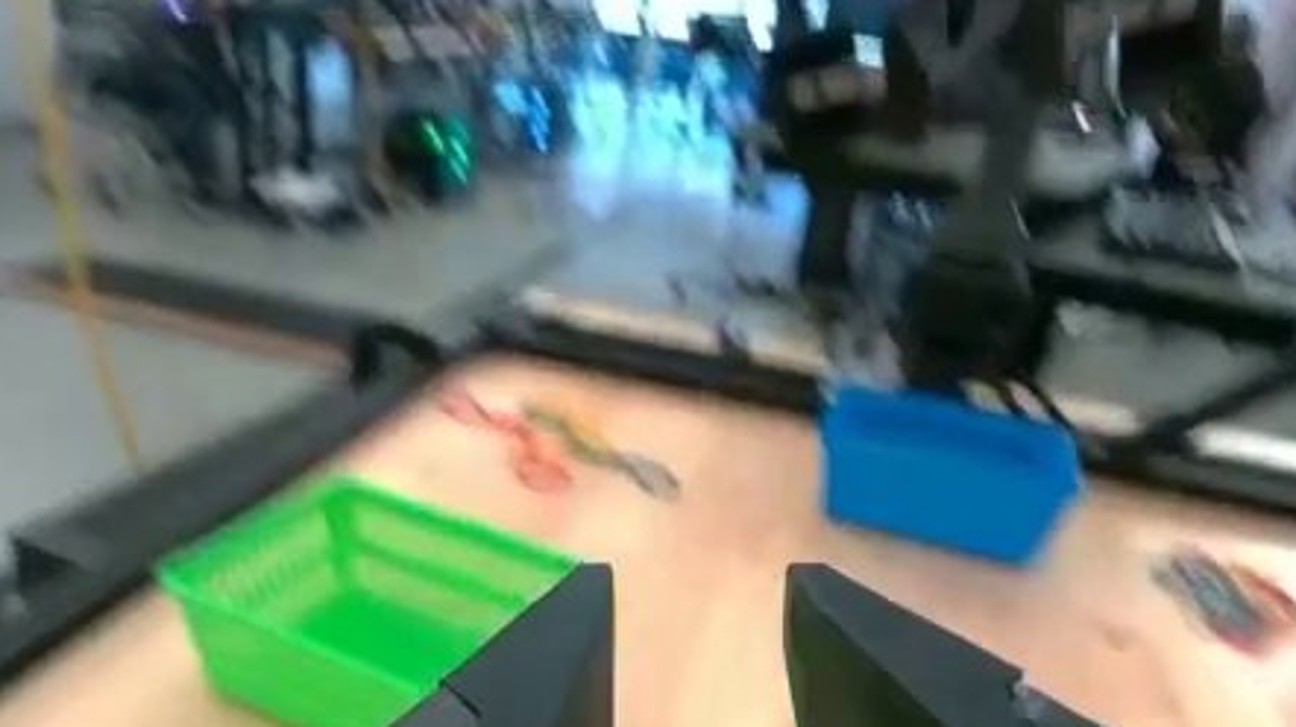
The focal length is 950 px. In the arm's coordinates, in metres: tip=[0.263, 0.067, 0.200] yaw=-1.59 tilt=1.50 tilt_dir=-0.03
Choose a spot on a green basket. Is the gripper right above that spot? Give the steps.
Green basket: pixel (350, 590)
Where the gripper would land: below the image
Gap right in the image ≈ -0.120 m
Gap up in the image ≈ 0.304 m
Image right, in the arm's axes = (cos(yaw), sin(yaw)) = (cos(-1.59), sin(-1.59)) = (-0.019, -1.000)
Image up, in the arm's axes = (-sin(yaw), cos(yaw)) = (1.000, -0.019)
Move = gap right × image right + gap up × image up = -0.120 × (-0.019, -1.000) + 0.304 × (1.000, -0.019) = (0.306, 0.114) m
New position = tip + move = (0.263, 0.067) + (0.306, 0.114) = (0.569, 0.181) m
Length of the move = √(0.306² + 0.114²) = 0.327 m
Lined up (within 0.02 m)? 0.327 ≥ 0.02, so no
